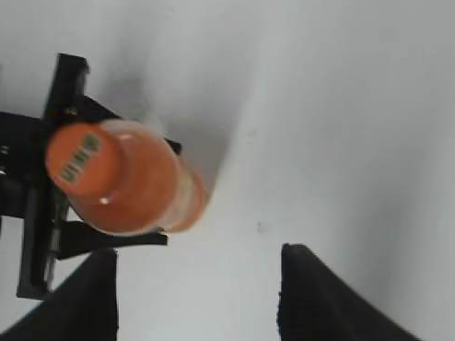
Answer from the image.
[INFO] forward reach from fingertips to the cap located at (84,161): 7 centimeters.
